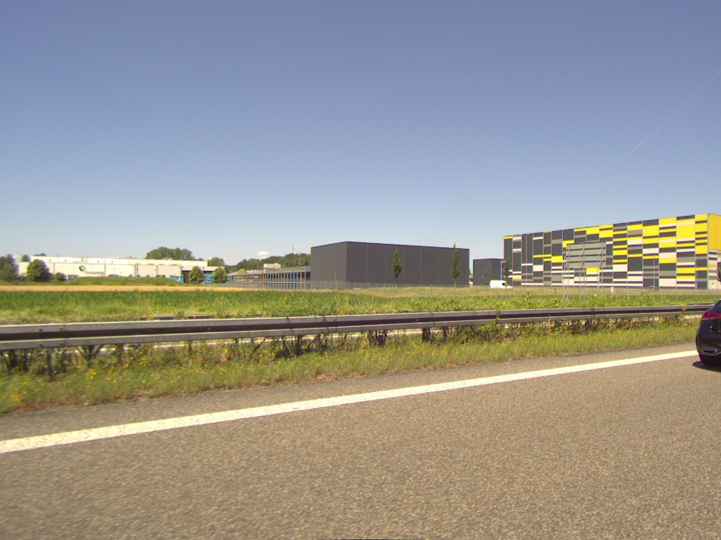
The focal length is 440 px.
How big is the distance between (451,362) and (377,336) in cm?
179

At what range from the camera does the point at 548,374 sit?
22.0 feet

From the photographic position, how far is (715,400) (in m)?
5.33

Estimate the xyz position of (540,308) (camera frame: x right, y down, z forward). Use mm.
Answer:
(4326, 883, 10539)

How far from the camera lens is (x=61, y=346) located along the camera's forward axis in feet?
20.8

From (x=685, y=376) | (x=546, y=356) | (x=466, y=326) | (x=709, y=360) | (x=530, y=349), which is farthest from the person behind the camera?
(x=466, y=326)

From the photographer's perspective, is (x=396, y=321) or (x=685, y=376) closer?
(x=685, y=376)

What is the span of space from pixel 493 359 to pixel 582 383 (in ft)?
5.57

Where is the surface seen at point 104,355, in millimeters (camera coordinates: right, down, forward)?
(-3892, 1245, 6853)

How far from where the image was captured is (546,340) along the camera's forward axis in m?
8.79

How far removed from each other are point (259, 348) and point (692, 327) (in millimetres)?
6412

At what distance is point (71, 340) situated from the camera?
19.9 ft

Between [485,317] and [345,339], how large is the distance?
325 cm

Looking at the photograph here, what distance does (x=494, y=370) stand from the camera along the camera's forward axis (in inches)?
269

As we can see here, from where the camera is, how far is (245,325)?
7254 millimetres

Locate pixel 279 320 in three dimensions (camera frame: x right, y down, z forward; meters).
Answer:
(-1.36, 0.81, 7.49)

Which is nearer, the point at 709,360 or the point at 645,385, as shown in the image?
the point at 709,360

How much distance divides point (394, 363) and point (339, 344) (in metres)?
1.50

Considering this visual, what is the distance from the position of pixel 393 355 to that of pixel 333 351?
1.03 meters

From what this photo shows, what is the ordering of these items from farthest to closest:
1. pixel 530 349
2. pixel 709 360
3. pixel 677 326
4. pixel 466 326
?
pixel 466 326 > pixel 530 349 > pixel 677 326 > pixel 709 360

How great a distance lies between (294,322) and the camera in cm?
761

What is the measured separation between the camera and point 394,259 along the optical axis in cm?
7863

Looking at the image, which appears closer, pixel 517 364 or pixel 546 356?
pixel 517 364
